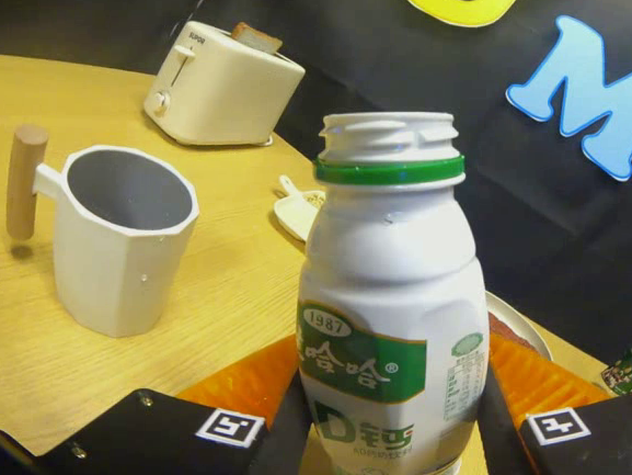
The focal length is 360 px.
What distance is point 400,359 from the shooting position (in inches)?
3.38

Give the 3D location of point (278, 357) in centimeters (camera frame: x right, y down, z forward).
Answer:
(-1.6, 5.3, 13.2)

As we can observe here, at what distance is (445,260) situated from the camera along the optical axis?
8.4cm

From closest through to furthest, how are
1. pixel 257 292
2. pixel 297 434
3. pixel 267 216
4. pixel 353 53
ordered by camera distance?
1. pixel 297 434
2. pixel 257 292
3. pixel 267 216
4. pixel 353 53

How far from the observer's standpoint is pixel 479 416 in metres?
0.103

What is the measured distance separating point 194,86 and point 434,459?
56.8cm

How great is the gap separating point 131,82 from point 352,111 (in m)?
0.543

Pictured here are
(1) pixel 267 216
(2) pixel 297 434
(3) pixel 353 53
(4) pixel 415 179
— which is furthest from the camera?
(3) pixel 353 53

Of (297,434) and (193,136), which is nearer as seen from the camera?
(297,434)

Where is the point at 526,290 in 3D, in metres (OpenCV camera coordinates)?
(0.487, 0.160, 0.743)

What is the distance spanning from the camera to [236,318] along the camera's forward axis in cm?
29.3

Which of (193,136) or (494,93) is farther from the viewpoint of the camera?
(494,93)

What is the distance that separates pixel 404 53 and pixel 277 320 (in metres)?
0.739

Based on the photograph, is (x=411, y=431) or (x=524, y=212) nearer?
(x=411, y=431)

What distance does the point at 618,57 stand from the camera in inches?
19.56

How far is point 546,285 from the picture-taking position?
720mm

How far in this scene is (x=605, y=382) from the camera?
315mm

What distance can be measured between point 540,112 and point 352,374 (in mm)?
794

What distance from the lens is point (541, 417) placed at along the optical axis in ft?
0.225

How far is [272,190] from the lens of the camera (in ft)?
1.820

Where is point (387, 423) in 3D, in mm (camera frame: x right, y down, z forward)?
(17, 65, 94)

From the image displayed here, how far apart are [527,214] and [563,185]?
113mm

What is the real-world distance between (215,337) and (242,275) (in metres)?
0.096
